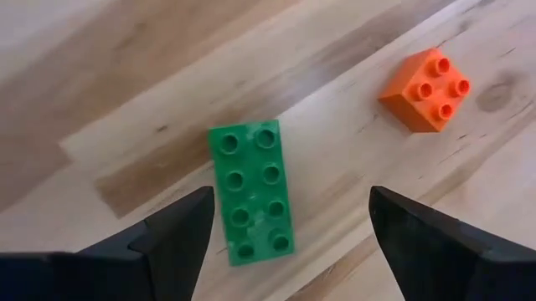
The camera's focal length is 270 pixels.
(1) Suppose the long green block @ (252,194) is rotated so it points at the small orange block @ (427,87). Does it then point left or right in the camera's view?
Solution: Right
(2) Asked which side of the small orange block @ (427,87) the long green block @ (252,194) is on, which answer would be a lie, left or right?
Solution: Right
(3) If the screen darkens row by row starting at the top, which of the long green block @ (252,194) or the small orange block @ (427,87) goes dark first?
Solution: The small orange block
